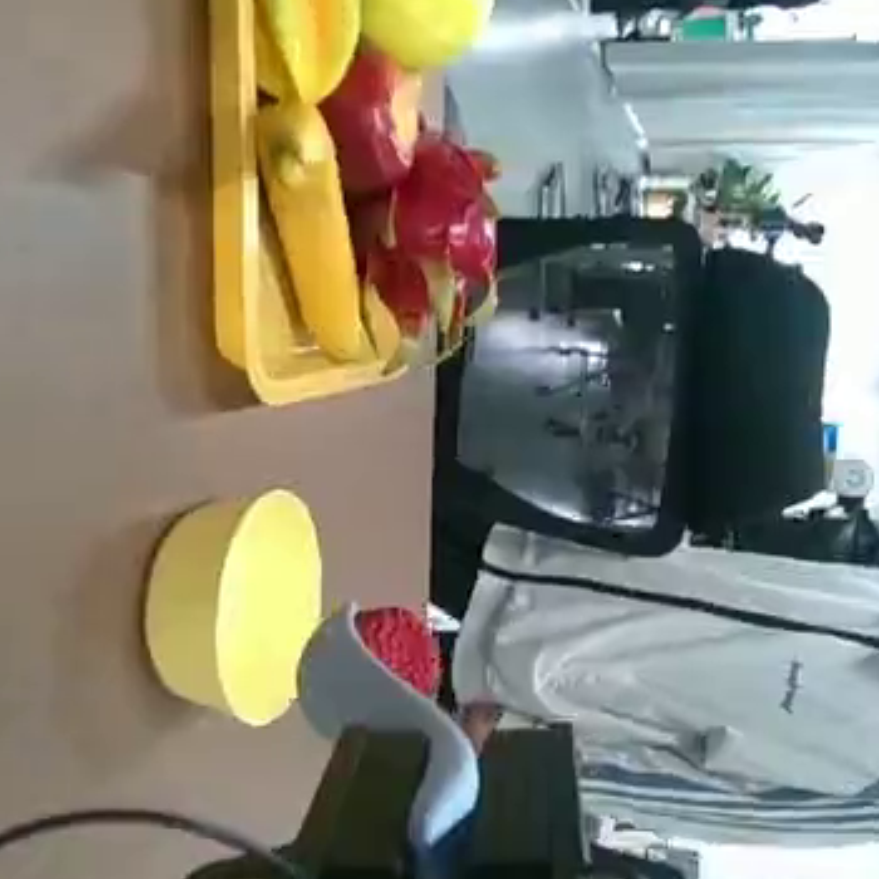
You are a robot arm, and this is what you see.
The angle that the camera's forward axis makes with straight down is 72 degrees.
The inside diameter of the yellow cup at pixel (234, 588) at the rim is 11 cm.
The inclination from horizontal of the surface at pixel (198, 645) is 78 degrees.
